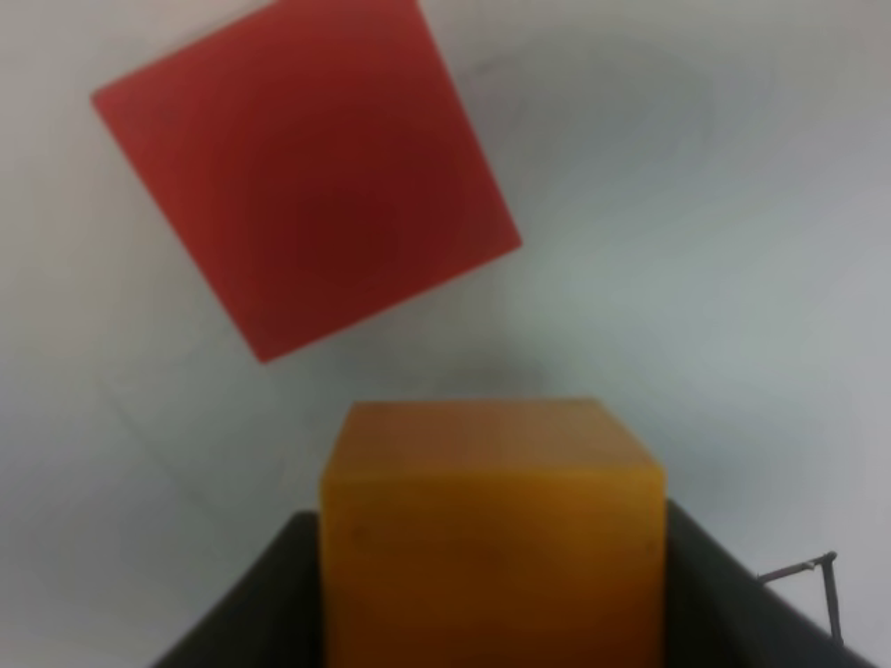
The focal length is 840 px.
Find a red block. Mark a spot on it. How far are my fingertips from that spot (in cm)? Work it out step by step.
Where the fingertips would meet: at (475, 554), depth ≈ 12.0 cm
Red block: at (300, 189), depth ≈ 10.7 cm
Forward = object depth − fingertip depth = 10.7 − 12.0 = -1.3 cm
Right of the fingertips ≈ -2.3 cm
Down from the fingertips ≈ -5.0 cm
Distance = √(forward² + right² + down²) = √((-1.3)² + (-2.3)² + (-5.0)²) = 5.7 cm
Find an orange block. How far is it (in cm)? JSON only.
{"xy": [490, 523], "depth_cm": 10.1}
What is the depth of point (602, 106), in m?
0.147
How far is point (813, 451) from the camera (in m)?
0.185
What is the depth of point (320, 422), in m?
0.168
